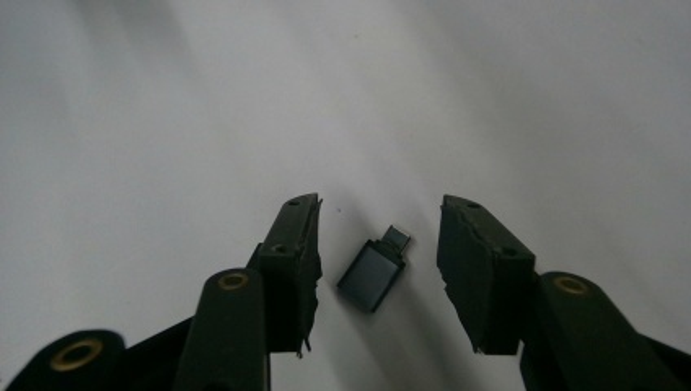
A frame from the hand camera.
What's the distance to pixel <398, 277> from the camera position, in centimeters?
approx. 11.7 cm
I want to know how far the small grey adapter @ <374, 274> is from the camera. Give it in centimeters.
approx. 11.1 cm
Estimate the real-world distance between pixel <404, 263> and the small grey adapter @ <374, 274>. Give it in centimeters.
approx. 1.1 cm
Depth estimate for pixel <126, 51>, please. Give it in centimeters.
approx. 15.9 cm
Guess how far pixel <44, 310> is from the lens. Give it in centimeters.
approx. 12.9 cm
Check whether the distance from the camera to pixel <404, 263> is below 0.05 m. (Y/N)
N
